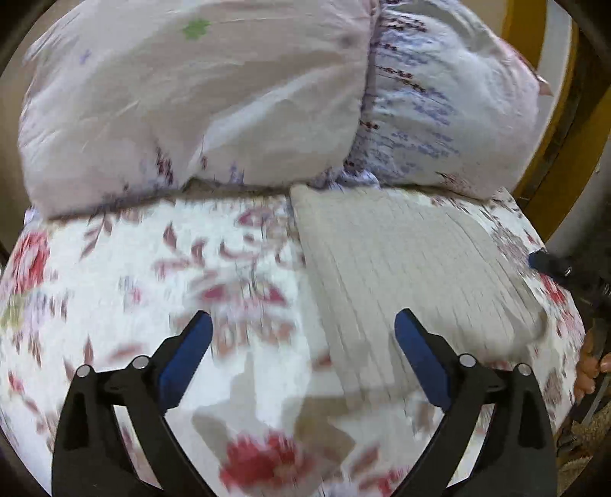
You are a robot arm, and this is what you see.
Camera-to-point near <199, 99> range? Approximately 14.9 cm.
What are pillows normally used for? Resting the head while sleeping
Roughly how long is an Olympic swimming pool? An Olympic swimming pool is 50 metres long.
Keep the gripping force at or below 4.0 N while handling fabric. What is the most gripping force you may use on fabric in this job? 4.0 N
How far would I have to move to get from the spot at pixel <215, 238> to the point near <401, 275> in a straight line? Approximately 16.3 cm.
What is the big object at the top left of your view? It is a pale pillow with faint printed markings.
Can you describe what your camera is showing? My gripper's two blue-padded fingers are over a bed with a flower-patterned sheet, a plain greyish cloth item and pillows at the back, while a hand holding a dark device shows at the right edge.
